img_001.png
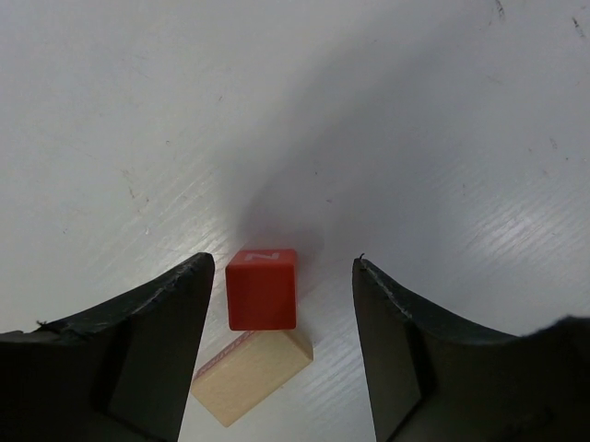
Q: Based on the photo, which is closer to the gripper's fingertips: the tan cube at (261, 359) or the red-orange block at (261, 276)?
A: red-orange block
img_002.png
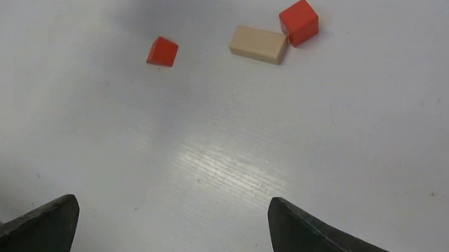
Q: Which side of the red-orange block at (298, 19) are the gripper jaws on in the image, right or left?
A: left
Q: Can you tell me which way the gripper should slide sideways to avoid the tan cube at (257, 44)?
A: left
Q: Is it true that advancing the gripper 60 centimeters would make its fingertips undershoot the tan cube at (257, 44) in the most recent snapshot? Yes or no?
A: No
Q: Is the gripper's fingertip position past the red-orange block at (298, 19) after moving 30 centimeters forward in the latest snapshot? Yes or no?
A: Yes
